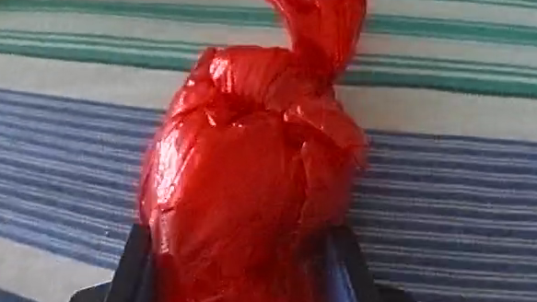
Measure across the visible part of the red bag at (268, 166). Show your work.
Physical span ~ 4.4 cm
Edge pixels: (153, 142), (354, 185)
Apparent span = sqrt((354 - 153)**2 + (185 - 142)**2) = 206 px
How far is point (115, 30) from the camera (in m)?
0.20
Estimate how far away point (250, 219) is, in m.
0.11
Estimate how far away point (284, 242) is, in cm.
10.9
